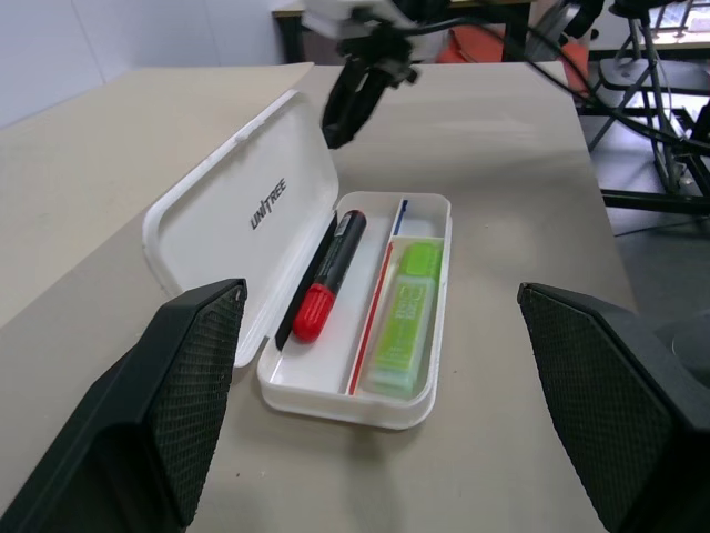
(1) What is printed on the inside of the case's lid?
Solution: The word "UNITREE" is printed on it in dark letters.
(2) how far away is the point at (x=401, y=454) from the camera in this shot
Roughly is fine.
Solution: About 20 centimetres.
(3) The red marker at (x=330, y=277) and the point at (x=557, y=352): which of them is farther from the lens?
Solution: The red marker at (x=330, y=277).
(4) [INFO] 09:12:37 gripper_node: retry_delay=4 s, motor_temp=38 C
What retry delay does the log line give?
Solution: 4 s
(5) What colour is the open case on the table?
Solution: The open case is white.
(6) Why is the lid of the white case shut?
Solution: The lid isn't shut; the case is lying open.
